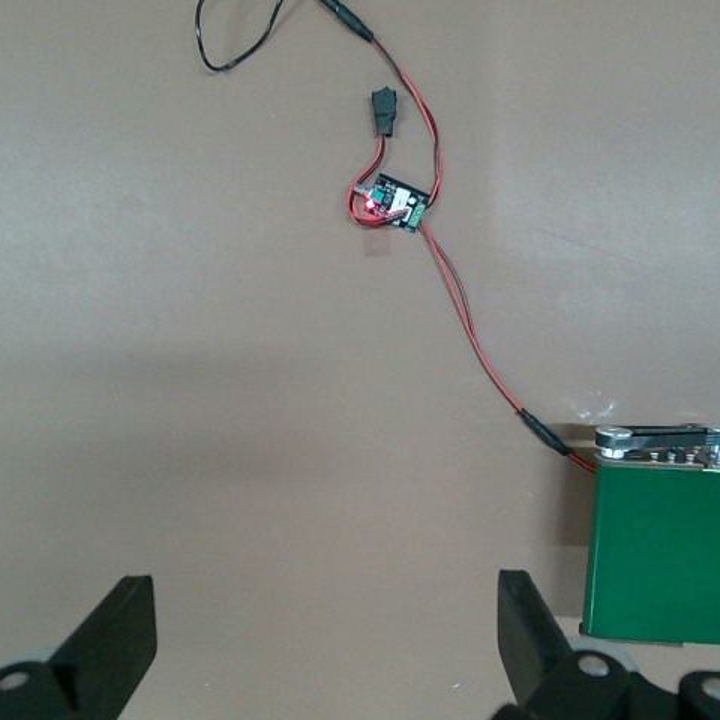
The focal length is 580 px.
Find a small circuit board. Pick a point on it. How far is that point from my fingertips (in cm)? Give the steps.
Where the fingertips would meet: at (329, 586), depth ≈ 16.4 cm
Small circuit board: at (389, 195), depth ≈ 50.0 cm
Ahead = object depth − fingertip depth = 50.0 − 16.4 = 33.6 cm
Right of the fingertips ≈ 3.0 cm
Down from the fingertips ≈ -20.9 cm
Total distance = √(ahead² + right² + down²) = √(33.6² + 3.0² + (-20.9)²) = 39.7 cm
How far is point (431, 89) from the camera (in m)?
0.50
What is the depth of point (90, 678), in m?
0.12
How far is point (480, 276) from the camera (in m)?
0.52
